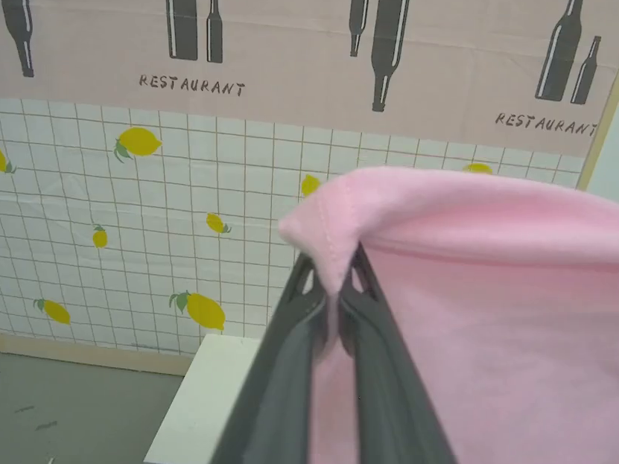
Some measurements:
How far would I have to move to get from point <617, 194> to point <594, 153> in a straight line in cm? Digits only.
27

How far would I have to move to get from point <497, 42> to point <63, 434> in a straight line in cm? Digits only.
99

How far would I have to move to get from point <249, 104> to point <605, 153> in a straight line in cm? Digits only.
72

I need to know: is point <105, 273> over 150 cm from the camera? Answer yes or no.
no

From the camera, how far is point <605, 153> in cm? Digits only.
72

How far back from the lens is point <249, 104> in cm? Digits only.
57

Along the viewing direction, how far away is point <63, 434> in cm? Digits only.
69

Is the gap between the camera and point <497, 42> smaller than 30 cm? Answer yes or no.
no

